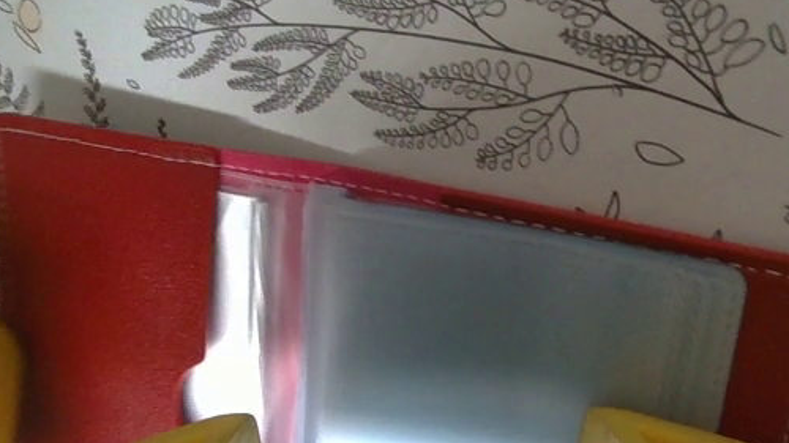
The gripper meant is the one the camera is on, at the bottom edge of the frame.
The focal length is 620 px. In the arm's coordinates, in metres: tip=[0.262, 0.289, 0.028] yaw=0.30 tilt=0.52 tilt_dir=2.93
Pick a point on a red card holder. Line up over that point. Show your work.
Red card holder: at (106, 213)
Spot straight below the gripper: (447, 409)
Gap right in the picture ≈ -0.073 m
Gap up in the picture ≈ 0.029 m
Picture right, in the arm's axes = (cos(yaw), sin(yaw)) = (cos(0.30), sin(0.30)) = (0.955, 0.296)
Picture up, in the arm's axes = (-sin(yaw), cos(yaw)) = (-0.296, 0.955)
Move = gap right * picture right + gap up * picture up = -0.073 * (0.955, 0.296) + 0.029 * (-0.296, 0.955) = (-0.078, 0.006) m
New position = tip + move = (0.262, 0.289) + (-0.078, 0.006) = (0.184, 0.295) m
Length of the move = sqrt((-0.078)^2 + 0.006^2) = 0.078 m
Lined up to begin with (within 0.02 m)? 0.078 >= 0.02, so no
